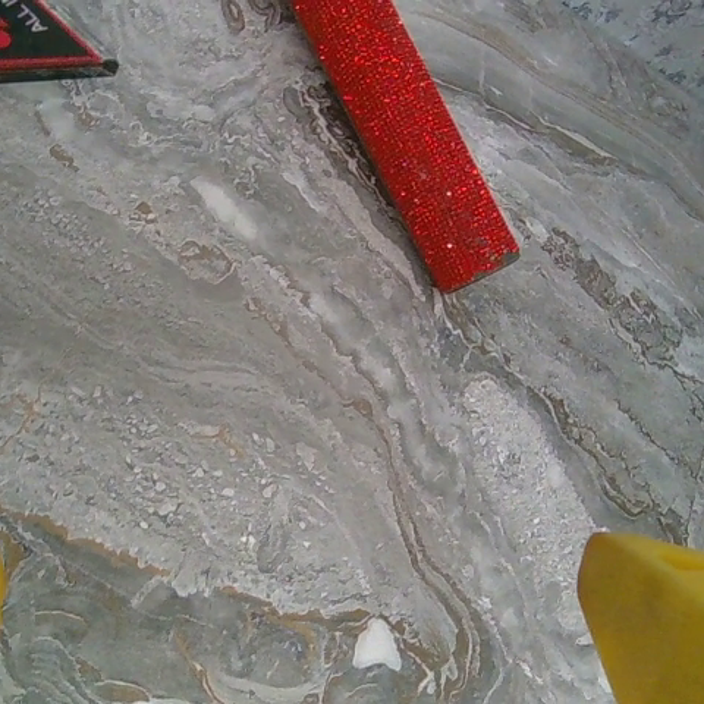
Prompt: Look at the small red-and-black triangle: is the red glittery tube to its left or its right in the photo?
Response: right

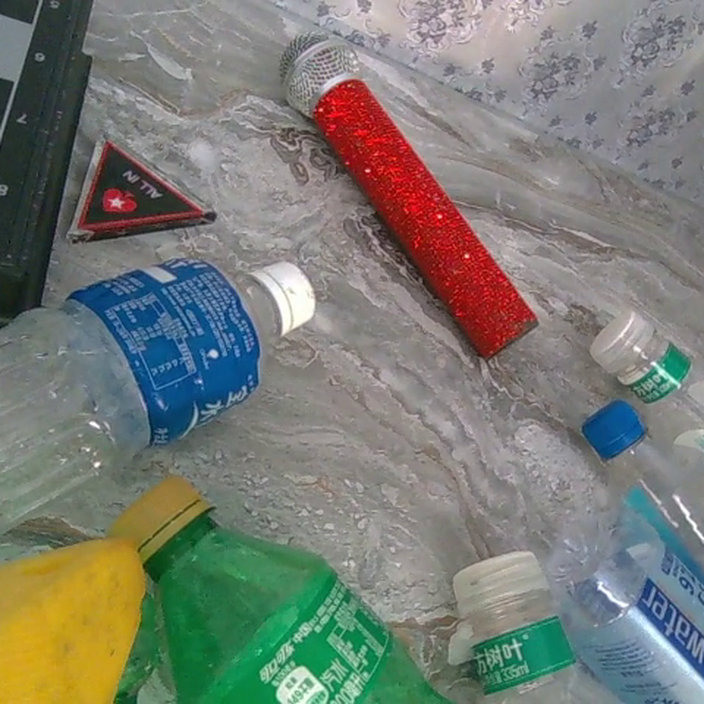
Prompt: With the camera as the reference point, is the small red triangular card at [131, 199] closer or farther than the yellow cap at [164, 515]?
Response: farther

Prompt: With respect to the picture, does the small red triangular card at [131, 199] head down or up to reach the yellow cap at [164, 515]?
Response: down

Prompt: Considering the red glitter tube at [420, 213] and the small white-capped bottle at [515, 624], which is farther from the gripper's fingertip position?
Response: red glitter tube

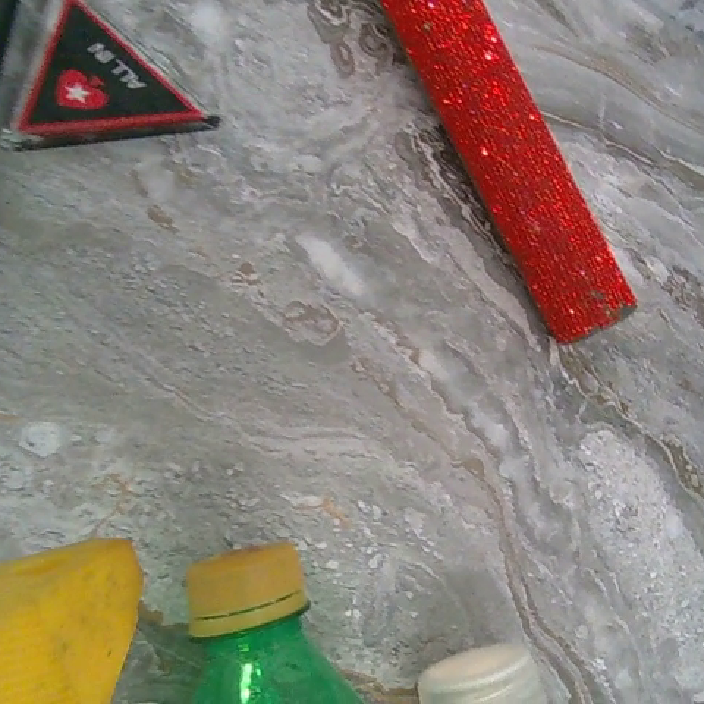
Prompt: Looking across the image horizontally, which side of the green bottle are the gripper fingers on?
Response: right

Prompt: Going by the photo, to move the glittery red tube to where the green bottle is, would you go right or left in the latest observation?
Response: left

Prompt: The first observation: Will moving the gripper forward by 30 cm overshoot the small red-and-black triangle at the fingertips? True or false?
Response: true

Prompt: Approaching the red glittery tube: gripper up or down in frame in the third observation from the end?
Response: up

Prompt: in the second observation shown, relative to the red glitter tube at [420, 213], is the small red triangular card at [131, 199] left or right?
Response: left

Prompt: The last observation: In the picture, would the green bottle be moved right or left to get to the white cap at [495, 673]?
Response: right

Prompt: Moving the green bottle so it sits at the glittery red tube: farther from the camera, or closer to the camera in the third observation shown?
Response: farther

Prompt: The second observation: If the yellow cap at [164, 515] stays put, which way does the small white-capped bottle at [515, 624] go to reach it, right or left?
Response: left

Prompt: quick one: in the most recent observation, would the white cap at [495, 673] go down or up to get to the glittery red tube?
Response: up

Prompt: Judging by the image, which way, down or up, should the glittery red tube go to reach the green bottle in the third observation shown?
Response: down

